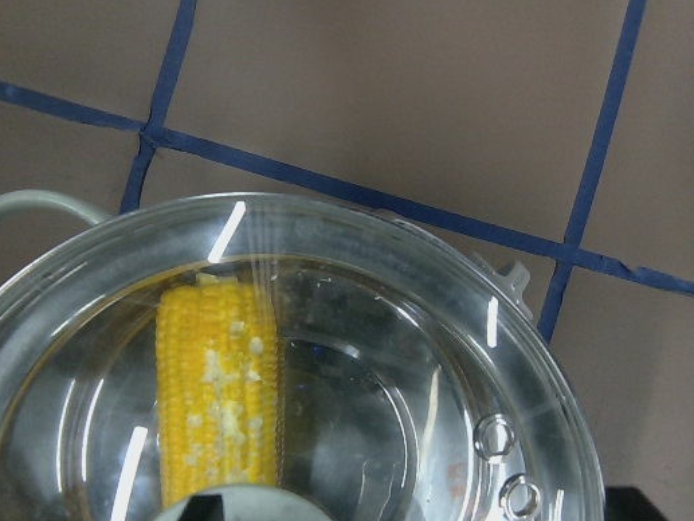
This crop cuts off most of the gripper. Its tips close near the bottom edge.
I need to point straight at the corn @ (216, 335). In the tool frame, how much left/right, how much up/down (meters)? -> Move the gripper 0.066 m to the left and 0.029 m up.
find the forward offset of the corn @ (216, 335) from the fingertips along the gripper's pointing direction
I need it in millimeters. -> 72 mm from the fingertips.
